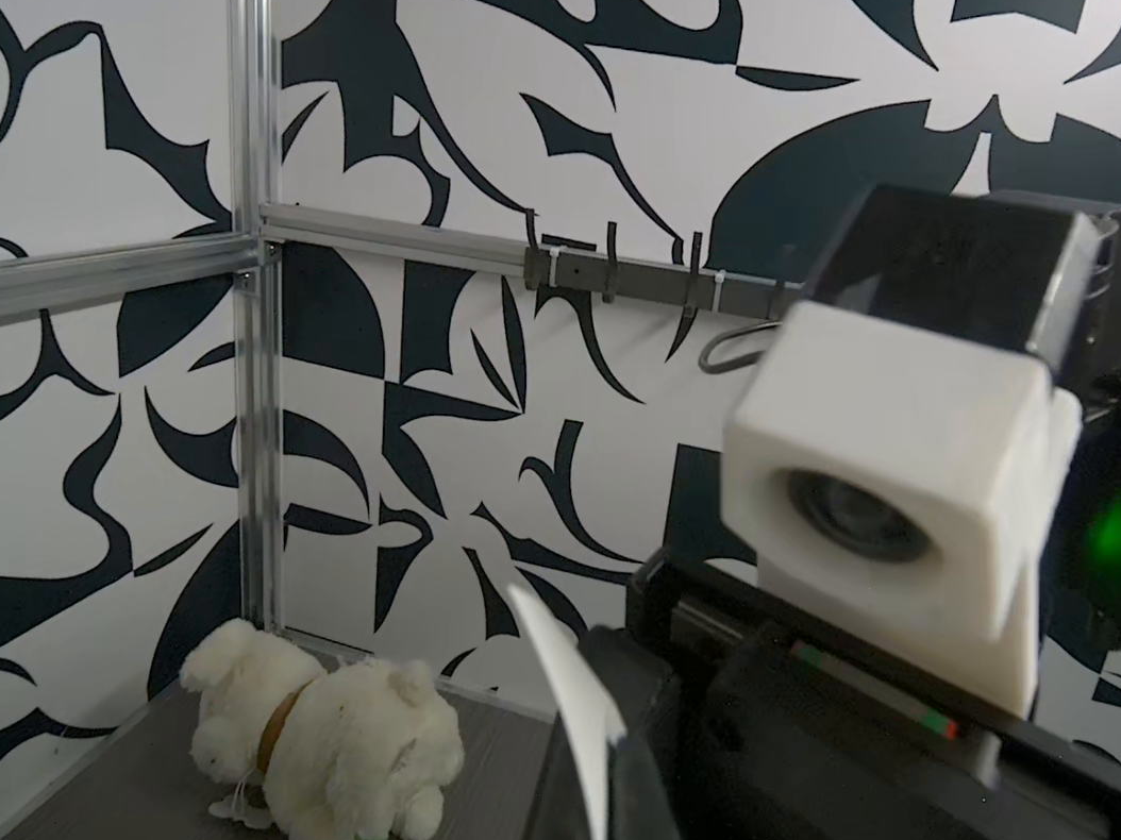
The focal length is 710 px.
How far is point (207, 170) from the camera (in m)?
0.718
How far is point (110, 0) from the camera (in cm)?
58.3
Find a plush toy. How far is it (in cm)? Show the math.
Pixel: (339, 750)
Opposite edges: (206, 639), (429, 838)
Span in the image = √((429 − 206)² + (838 − 639)²) = 299 px
Real span ≈ 24.6 cm
Depth = focal length × real span ÷ span in the image = 710 × 24.6 ÷ 299 = 58.4 cm
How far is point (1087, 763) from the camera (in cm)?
11.6
